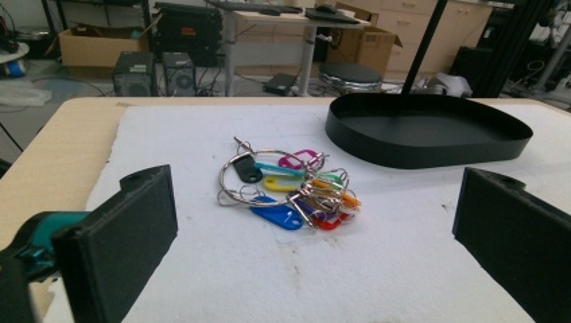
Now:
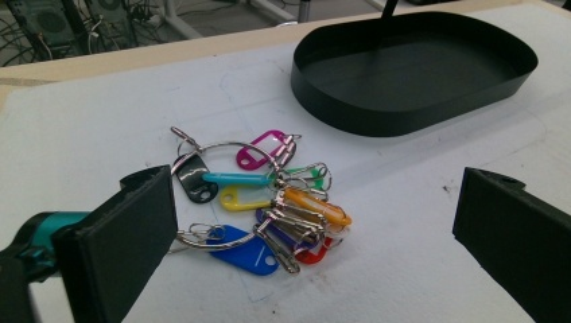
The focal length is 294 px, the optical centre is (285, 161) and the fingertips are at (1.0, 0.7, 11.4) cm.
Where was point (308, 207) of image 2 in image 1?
[329, 189]
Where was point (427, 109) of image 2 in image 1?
[436, 149]
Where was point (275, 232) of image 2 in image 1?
[302, 205]
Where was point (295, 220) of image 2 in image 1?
[318, 195]
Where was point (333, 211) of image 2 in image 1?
[347, 193]
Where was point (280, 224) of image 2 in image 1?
[307, 199]
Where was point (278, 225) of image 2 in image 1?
[305, 201]
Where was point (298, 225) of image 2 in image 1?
[320, 197]
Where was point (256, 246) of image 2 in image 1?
[287, 211]
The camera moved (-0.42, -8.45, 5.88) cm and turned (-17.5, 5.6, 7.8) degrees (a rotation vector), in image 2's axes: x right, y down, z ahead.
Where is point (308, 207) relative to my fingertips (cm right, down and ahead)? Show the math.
Match in image 1: (329, 189)
Lens distortion: small
Corrected for the turn = (329, 189) rotated by (17.5, -5.6, -7.8) degrees = (298, 94)
Shift in y = 94 - 207 = -113 px
Pixels from centre = 94 - 161 = -67 px
Depth = (focal length * move down - pixels from centre * move ahead) / shift = (294 * (-8.45) - (-67) * 5.88) / (-113) = (-2484.3 - (-393.96)) / (-113) = -2090.34 / (-113) = 18.5 cm
Right of the camera = (x - centre x) * depth / focal length = (308 - 285) * 18.5 / 294 = 1.4 cm
Down from the camera = (y - centre y) * depth / focal length = (207 - 161) * 18.5 / 294 = 2.9 cm
Offset = (right, down, depth) - fingertips = (1.4, 2.9, 18.5) - (1.0, 0.7, 11.4) = (0.4, 2.2, 7.1) cm
Between the fingers? no
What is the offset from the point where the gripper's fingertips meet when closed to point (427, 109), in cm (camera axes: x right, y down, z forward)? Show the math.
Match in image 1: (436, 149)
Lens distortion: small
Corrected for the turn = (436, 149) rotated by (17.5, -5.6, -7.8) degrees = (401, 38)
Shift in y = 38 - 109 = -71 px
Pixels from centre = 38 - 161 = -123 px
Depth = (focal length * move down - pixels from centre * move ahead) / shift = (294 * (-8.45) - (-123) * 5.88) / (-71) = (-2484.3 - (-723.24)) / (-71) = -1761.06 / (-71) = 24.8 cm
Right of the camera = (x - centre x) * depth / focal length = (427 - 285) * 24.8 / 294 = 12.0 cm
Down from the camera = (y - centre y) * depth / focal length = (109 - 161) * 24.8 / 294 = -4.4 cm
Offset = (right, down, depth) - fingertips = (12.0, -4.4, 24.8) - (1.0, 0.7, 11.4) = (11.0, -5.1, 13.4) cm
Between the fingers? no
